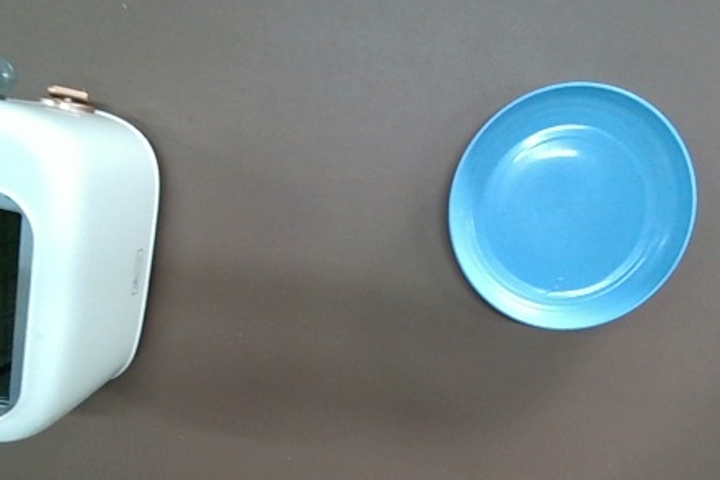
> Of two statements, 'the white toaster is left of the centre' and 'the white toaster is right of the centre', which is false, the first or the second?
A: the second
B: the first
A
> Would someone who claims the white toaster lies left of the image centre be mistaken?
A: yes
B: no
B
